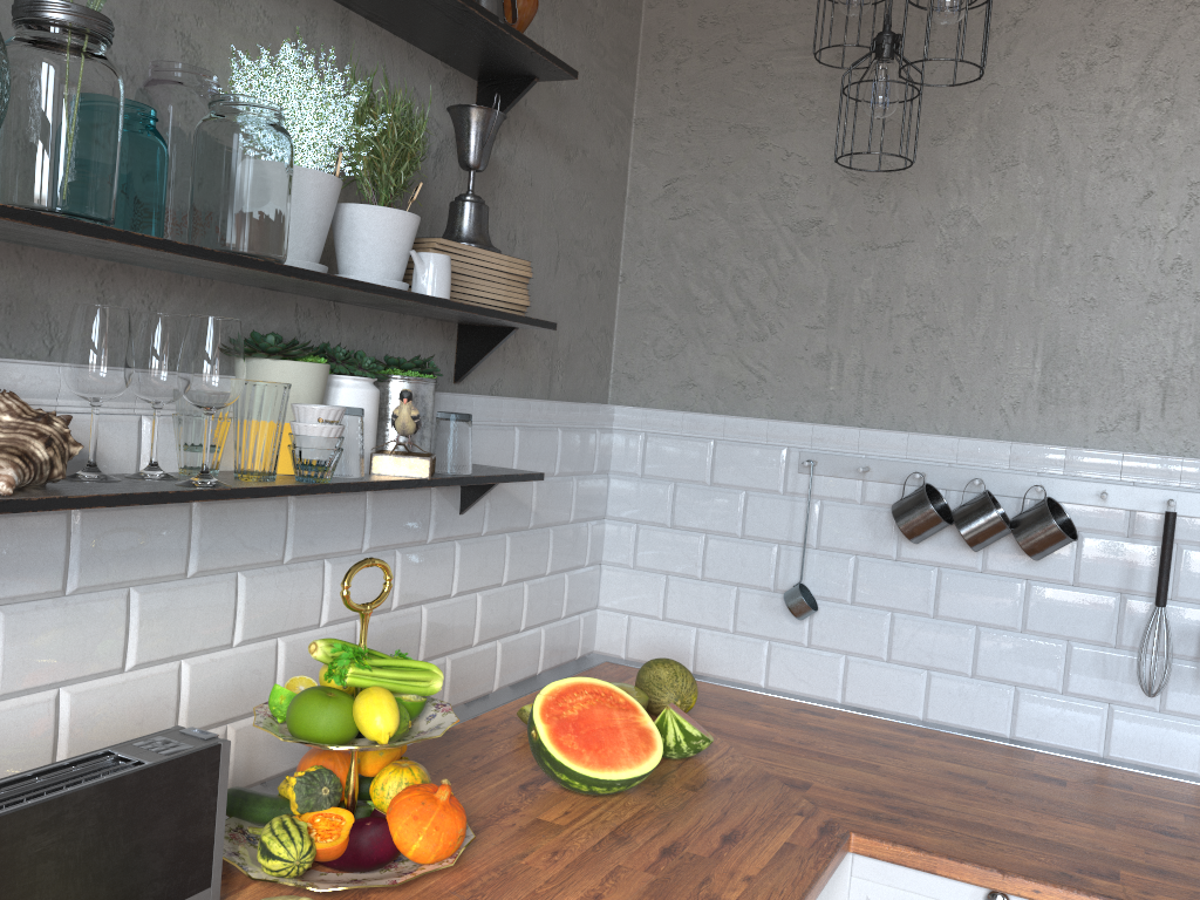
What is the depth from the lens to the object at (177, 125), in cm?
145.3
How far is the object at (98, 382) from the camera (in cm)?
128.8
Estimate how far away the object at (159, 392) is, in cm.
136.5
